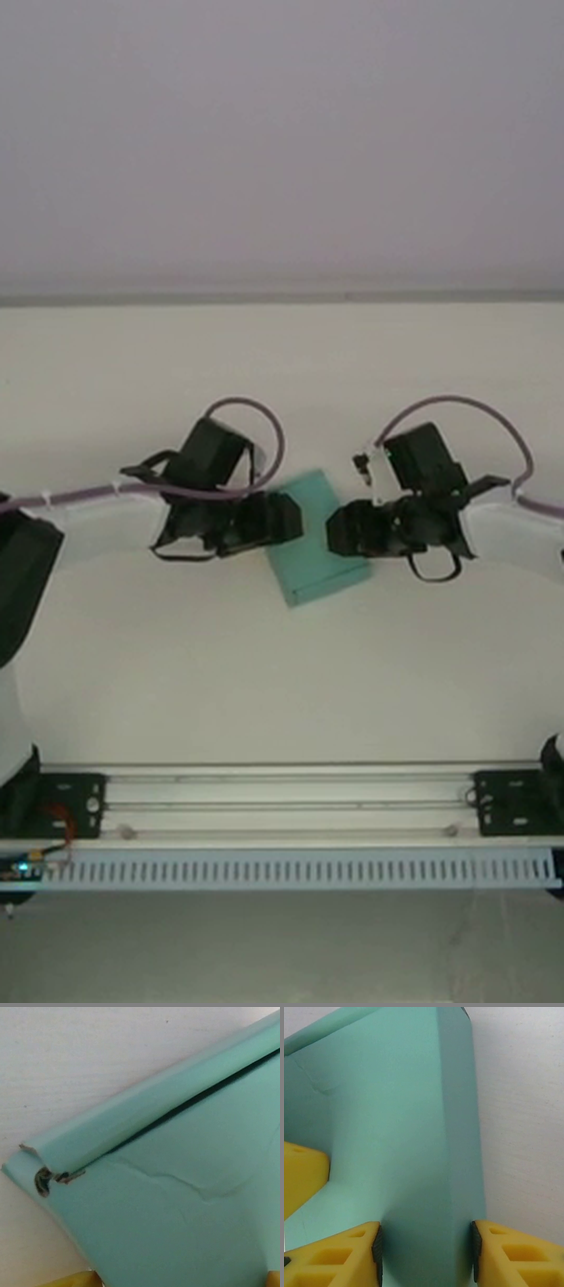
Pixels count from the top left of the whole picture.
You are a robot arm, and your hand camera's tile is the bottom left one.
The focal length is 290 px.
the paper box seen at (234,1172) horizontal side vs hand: right
